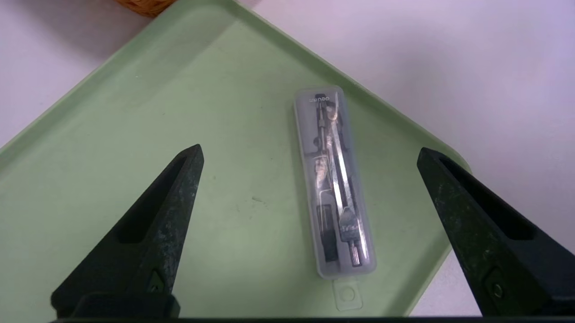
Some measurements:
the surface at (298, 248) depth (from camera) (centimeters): 18.7
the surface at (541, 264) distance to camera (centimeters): 6.7
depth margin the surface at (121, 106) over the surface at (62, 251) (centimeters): 3.1
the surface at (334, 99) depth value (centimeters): 20.3
